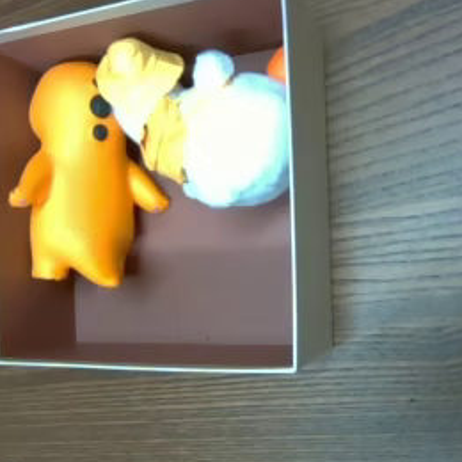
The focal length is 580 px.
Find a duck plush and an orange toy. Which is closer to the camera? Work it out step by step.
Duck plush: pixel (210, 130), depth ~ 30.8 cm
Orange toy: pixel (84, 183), depth ~ 34.7 cm
Comparison: 30.8 < 34.7
Closer to the camera: duck plush
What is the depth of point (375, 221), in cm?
34.3
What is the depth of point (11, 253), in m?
0.352
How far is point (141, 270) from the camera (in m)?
0.399
